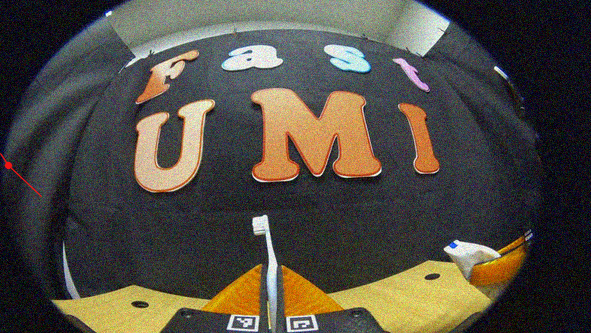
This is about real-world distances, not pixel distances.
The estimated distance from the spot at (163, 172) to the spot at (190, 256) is 29.0 centimeters.
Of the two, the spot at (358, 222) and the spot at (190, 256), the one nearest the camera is the spot at (190, 256).
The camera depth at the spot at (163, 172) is 42.4 centimeters.
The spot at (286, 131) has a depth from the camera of 51.4 centimeters.
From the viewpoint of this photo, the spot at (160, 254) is 35.2 centimeters away.
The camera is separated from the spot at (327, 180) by 49.6 centimeters.
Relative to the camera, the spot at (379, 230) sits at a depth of 48.5 centimeters.
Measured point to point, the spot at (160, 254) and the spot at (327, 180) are 54.9 centimeters apart.
